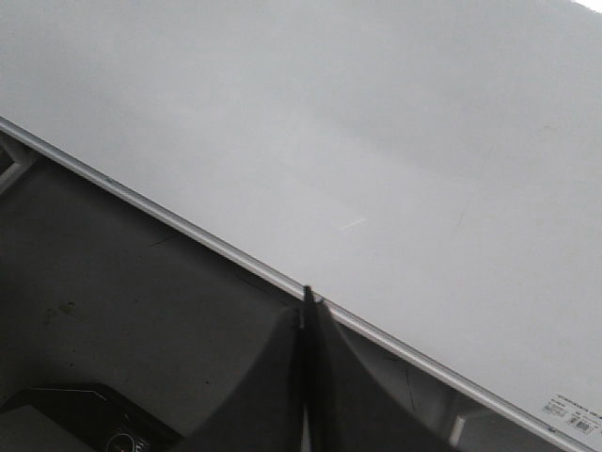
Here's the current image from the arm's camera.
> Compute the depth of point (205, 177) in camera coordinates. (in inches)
18.8
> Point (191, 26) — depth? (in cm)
41.4
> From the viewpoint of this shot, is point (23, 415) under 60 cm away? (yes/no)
No.
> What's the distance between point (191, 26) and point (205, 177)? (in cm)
14.3
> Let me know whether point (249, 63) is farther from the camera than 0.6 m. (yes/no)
No.
